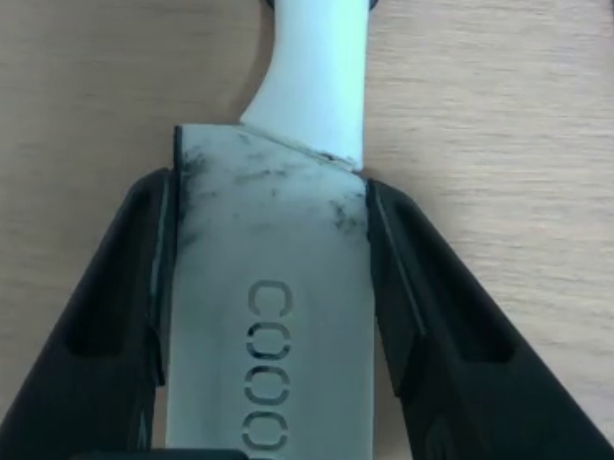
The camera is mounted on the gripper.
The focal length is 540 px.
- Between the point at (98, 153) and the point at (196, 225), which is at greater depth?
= point at (98, 153)
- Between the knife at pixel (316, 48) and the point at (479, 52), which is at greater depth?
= point at (479, 52)
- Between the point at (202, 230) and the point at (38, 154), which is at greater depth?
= point at (38, 154)
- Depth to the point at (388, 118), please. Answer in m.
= 0.158
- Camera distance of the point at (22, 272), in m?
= 0.138
